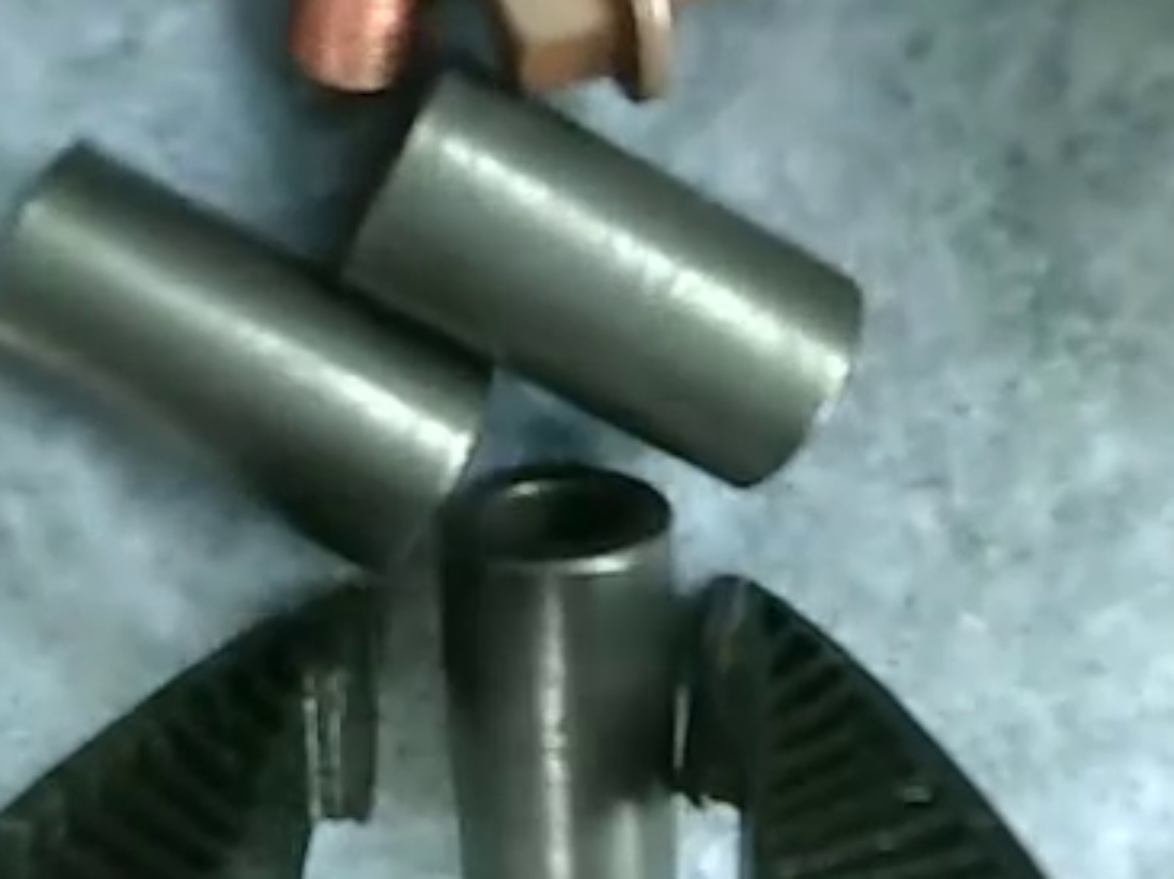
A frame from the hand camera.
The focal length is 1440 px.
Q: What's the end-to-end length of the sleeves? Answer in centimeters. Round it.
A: 3 centimetres
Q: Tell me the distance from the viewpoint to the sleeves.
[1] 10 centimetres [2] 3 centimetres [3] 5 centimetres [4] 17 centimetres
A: [1] 10 centimetres
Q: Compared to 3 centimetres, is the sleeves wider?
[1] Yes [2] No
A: [2] No
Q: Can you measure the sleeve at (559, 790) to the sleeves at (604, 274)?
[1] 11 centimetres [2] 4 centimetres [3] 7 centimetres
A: [2] 4 centimetres
